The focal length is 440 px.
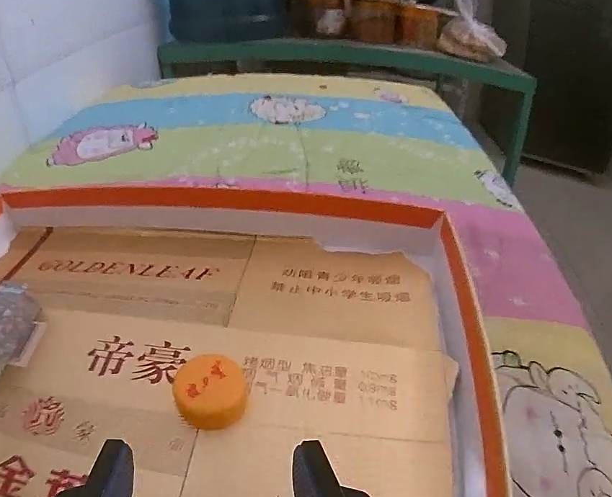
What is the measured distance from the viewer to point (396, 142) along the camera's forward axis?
430mm

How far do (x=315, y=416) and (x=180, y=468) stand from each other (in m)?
0.06

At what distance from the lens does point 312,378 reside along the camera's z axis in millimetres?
183

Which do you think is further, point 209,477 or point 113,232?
point 113,232

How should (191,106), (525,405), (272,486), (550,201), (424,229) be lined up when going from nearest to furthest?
(272,486), (525,405), (424,229), (191,106), (550,201)

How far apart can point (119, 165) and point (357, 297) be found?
0.26 meters

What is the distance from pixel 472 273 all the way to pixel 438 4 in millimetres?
1982

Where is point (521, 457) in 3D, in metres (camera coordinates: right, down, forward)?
(0.099, 0.083, 0.163)

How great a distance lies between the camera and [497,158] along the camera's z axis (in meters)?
1.86

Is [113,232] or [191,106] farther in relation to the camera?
[191,106]

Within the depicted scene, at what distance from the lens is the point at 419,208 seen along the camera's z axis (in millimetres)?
254

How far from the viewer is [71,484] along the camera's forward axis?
134 millimetres

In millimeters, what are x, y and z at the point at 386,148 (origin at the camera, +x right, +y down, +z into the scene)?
(78, -96, 414)

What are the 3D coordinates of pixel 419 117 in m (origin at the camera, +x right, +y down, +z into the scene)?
(0.139, -0.160, 0.510)

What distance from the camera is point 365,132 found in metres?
0.45

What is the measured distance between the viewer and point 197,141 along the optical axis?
41.2 centimetres

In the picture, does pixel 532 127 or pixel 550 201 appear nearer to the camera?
pixel 550 201

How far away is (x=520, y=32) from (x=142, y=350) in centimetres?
196.5

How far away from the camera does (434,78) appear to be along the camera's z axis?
1.59 metres

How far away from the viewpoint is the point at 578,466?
0.520 ft

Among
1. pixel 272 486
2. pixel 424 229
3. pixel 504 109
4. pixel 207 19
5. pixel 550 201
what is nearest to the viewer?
pixel 272 486

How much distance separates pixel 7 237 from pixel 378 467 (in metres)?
0.28

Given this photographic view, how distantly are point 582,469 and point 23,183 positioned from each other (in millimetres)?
464
